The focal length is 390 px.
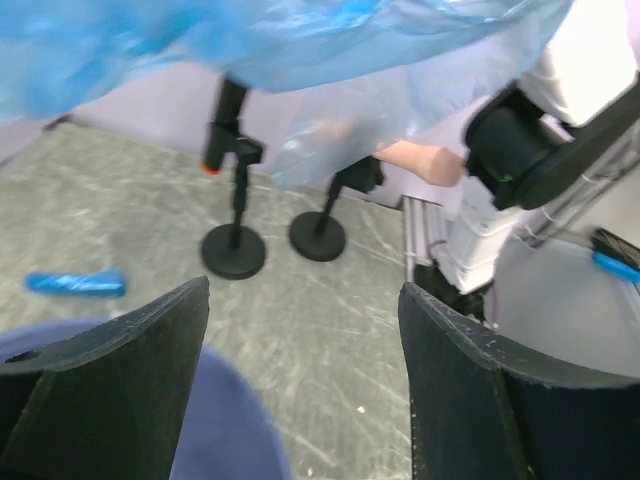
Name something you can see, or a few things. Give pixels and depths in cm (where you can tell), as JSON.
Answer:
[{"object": "translucent blue trash bag", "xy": [301, 41]}, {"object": "small rolled blue bag", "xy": [75, 283], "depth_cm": 53.4}]

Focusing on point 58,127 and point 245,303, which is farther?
point 58,127

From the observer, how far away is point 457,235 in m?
0.485

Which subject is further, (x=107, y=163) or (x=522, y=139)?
(x=107, y=163)

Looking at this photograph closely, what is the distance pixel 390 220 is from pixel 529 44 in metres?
0.567

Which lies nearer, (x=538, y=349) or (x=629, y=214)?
(x=538, y=349)

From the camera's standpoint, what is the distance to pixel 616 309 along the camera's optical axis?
796 mm

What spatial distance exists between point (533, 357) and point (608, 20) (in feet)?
0.850

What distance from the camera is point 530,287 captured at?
773mm

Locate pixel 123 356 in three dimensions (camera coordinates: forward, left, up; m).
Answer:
(0.084, 0.042, -0.025)

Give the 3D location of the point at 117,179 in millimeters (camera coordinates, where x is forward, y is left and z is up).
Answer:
(699, 361, 113)

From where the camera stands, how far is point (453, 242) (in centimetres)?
50.0

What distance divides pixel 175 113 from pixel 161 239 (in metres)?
0.280

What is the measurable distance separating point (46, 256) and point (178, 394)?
22.80 inches

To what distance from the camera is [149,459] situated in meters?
0.098

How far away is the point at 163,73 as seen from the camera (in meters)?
0.707

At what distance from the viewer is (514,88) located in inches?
13.33

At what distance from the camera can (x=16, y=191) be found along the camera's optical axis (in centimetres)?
63.1
